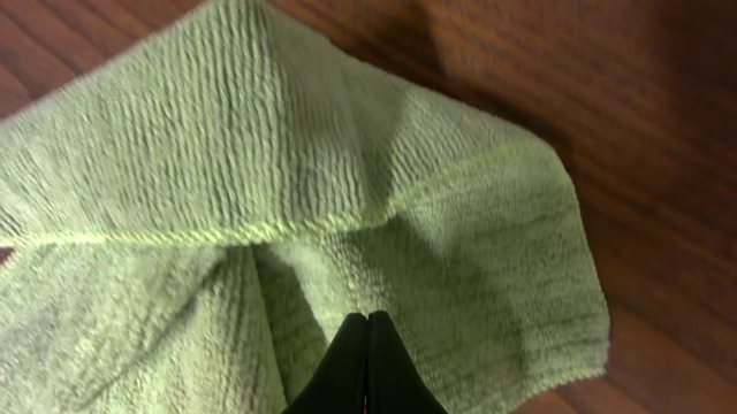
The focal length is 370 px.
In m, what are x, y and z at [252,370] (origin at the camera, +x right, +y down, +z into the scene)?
(-0.037, 0.054, 0.122)

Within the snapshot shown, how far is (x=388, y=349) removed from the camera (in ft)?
0.23

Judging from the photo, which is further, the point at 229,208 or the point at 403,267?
the point at 403,267

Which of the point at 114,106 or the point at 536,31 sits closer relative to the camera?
the point at 114,106

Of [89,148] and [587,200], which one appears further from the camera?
[587,200]

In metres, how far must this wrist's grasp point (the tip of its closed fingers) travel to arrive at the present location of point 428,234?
0.04

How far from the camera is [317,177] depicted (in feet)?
0.28

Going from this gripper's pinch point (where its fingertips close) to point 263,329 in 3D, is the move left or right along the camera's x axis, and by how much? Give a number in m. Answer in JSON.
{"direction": "left", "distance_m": 0.035}

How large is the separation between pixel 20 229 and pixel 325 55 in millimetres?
91

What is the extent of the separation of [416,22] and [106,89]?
0.320 ft

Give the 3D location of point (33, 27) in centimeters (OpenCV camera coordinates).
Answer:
(-13.9, -7.5, 15.6)

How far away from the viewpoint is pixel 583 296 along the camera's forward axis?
124mm

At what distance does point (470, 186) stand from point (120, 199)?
95 millimetres

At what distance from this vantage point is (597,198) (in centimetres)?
12.6

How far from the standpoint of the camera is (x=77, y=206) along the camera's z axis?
0.09m

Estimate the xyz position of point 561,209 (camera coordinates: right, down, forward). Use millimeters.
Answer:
(65, 1, 123)

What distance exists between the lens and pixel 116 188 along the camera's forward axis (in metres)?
0.09

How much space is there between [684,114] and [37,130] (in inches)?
7.28

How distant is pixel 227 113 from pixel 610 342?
0.468 ft

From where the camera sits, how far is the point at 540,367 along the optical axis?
124 millimetres

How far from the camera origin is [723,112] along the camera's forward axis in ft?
0.39

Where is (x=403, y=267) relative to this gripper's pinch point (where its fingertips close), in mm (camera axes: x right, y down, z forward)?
(13, -15, 25)

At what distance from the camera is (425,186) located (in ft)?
0.33

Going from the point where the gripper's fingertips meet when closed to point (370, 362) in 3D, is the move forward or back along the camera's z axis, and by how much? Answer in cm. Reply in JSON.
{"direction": "back", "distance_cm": 2.8}
